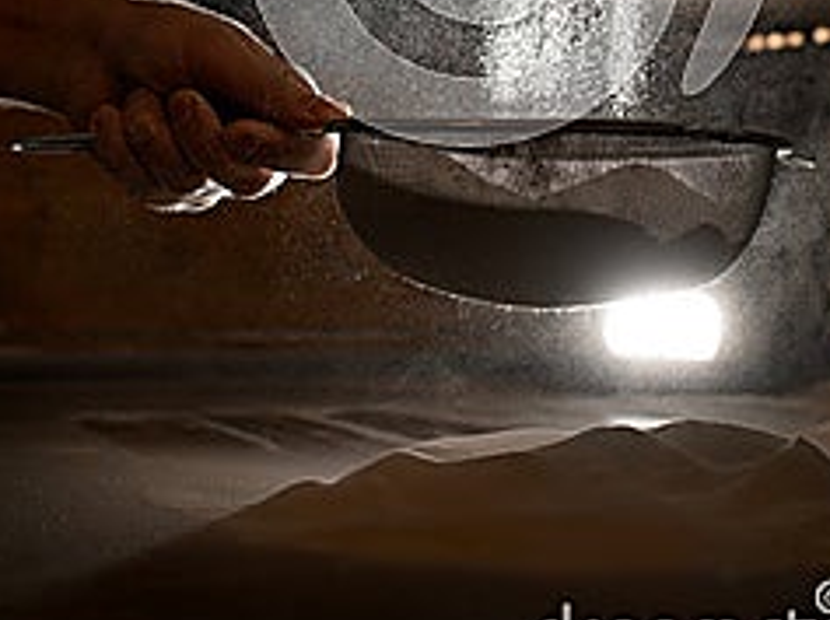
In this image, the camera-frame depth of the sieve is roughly 4.3 feet.
